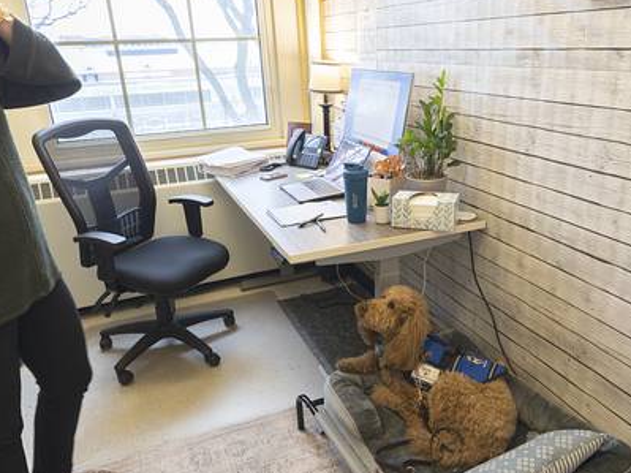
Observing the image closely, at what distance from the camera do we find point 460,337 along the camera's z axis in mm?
2114

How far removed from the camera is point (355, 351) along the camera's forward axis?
2565 millimetres

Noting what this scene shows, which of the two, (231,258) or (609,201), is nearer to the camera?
(609,201)

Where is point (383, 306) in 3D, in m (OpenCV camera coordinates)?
(0.23, 0.23, 1.79)

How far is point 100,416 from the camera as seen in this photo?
2307 millimetres

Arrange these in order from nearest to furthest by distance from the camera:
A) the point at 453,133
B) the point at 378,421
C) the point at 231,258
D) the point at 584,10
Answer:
the point at 584,10, the point at 378,421, the point at 453,133, the point at 231,258

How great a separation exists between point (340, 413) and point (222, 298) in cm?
162

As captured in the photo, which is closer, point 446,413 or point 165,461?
point 446,413

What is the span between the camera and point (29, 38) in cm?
148

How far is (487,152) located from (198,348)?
1.60 metres

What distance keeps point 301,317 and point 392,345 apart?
3.92ft

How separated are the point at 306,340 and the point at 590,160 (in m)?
1.65

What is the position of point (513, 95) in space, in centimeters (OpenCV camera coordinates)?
(67, -47, 178)

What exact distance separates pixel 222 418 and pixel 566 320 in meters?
1.39

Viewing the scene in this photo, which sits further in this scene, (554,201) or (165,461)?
(165,461)

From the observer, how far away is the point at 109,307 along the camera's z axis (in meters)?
3.13

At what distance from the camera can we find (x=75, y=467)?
2033 millimetres

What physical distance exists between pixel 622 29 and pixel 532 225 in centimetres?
65

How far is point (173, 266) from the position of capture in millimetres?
2498

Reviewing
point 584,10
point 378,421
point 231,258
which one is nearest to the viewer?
point 584,10

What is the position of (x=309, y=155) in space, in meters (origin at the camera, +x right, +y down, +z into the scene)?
(-0.02, -0.43, 2.98)

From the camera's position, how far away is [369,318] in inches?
70.9

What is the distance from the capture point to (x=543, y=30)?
161cm
